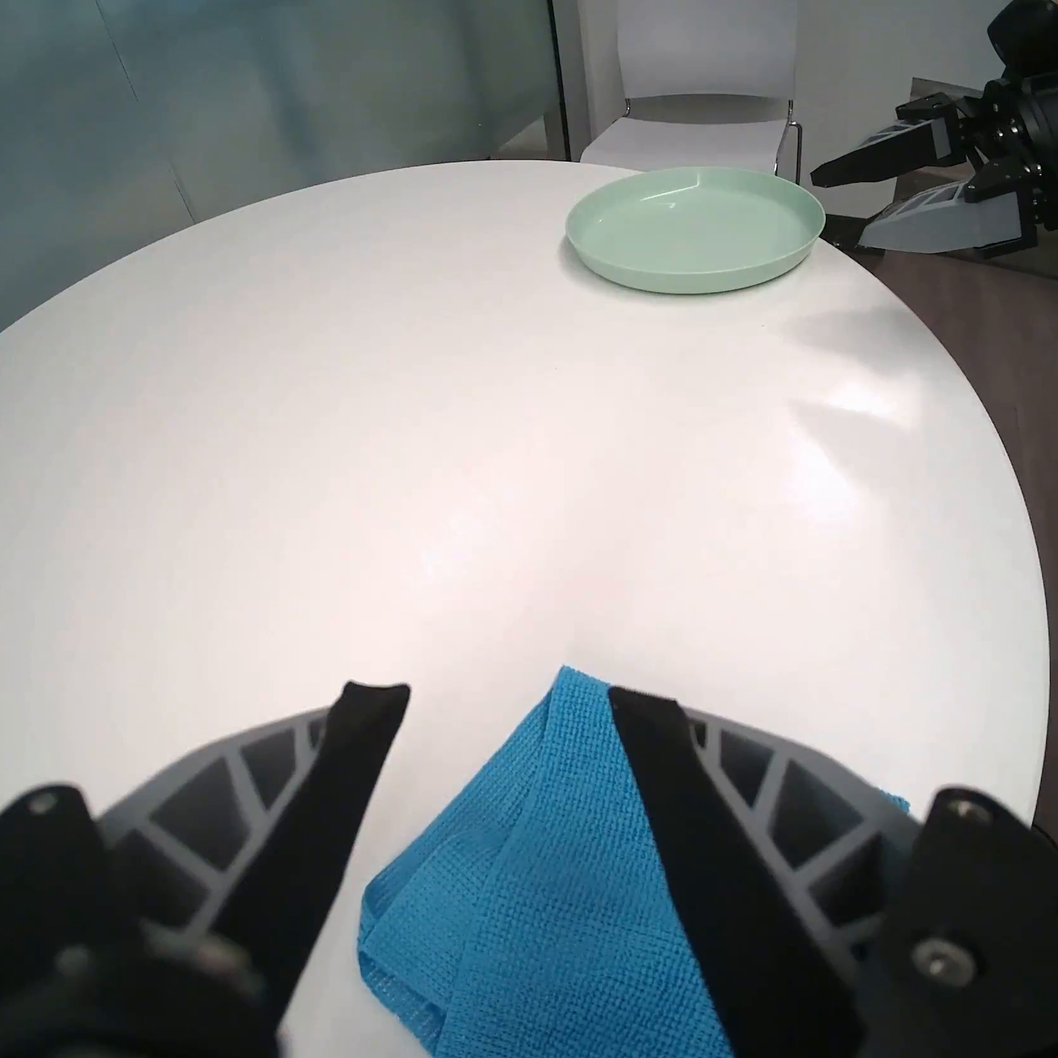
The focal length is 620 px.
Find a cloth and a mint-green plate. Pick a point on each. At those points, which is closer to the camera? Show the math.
Cloth: at (521, 935), depth ≈ 16.5 cm
Mint-green plate: at (680, 230), depth ≈ 45.6 cm
Compare the depths: 16.5 < 45.6
Closer to the camera: cloth
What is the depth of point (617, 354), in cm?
36.6
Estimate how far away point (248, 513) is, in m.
0.329
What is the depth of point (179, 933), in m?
0.057
